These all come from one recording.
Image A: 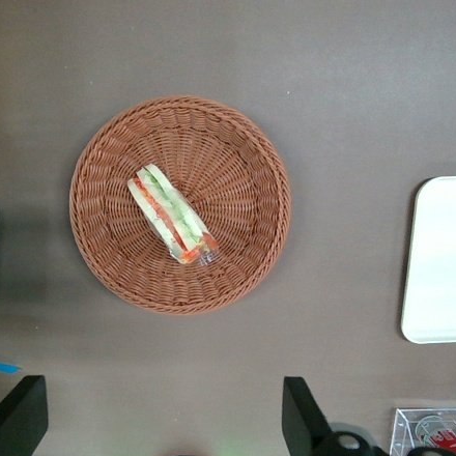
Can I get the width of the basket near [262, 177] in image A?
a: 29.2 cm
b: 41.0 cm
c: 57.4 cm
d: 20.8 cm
a
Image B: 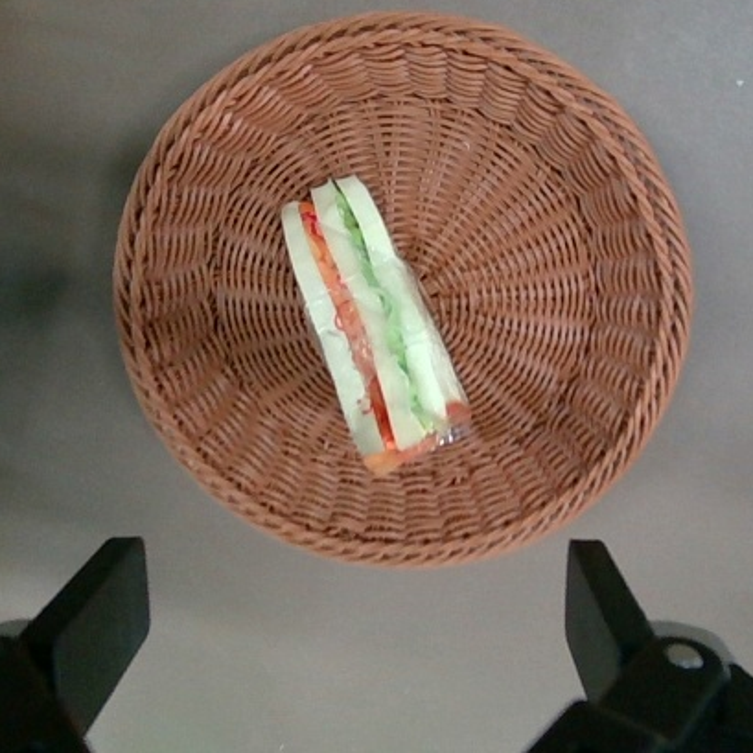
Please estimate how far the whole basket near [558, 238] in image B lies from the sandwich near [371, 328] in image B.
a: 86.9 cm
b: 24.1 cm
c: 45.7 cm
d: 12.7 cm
d
